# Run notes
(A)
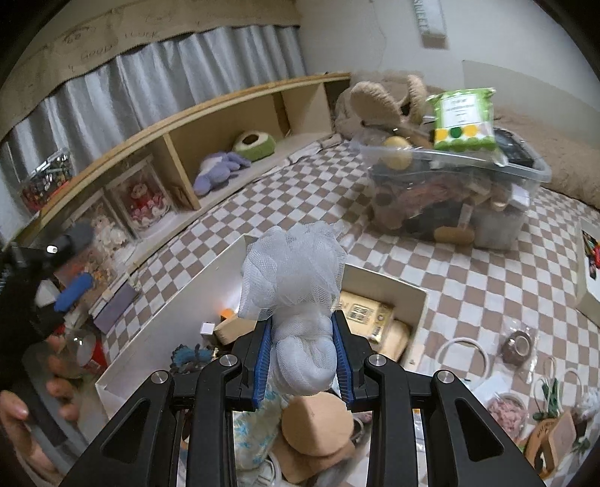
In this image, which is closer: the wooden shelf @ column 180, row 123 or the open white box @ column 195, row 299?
open white box
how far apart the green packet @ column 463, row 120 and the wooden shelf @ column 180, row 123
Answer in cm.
62.6
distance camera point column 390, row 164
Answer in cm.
35.4
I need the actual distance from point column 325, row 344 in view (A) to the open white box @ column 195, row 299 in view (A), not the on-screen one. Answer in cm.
24.5
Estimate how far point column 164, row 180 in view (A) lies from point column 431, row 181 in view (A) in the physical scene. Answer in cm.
68.4
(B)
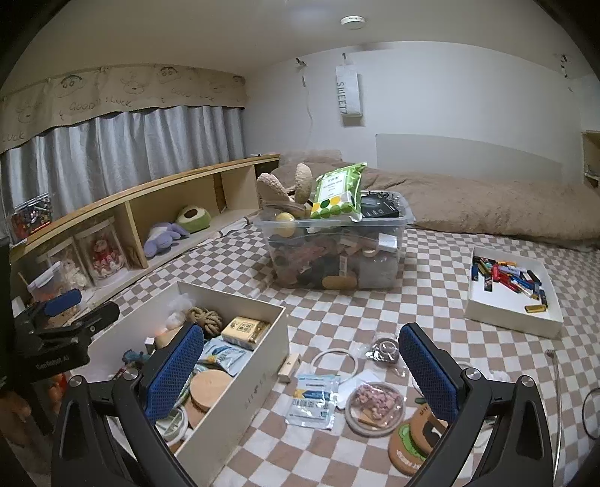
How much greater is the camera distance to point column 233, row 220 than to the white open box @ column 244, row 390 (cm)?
83.3
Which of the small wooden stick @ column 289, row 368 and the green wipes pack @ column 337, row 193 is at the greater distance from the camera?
green wipes pack
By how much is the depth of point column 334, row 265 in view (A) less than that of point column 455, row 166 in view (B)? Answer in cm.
83.5
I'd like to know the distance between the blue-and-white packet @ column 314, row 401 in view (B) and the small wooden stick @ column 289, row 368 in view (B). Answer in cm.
7.3
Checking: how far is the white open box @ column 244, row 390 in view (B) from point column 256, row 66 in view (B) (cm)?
163.3
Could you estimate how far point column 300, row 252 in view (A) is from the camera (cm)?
10.7
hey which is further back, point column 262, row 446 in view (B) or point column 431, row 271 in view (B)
point column 431, row 271 in view (B)
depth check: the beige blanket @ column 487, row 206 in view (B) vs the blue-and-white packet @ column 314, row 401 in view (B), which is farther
beige blanket
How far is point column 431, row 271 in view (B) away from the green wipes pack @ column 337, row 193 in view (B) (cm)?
35.8
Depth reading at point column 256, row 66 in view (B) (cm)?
107.9
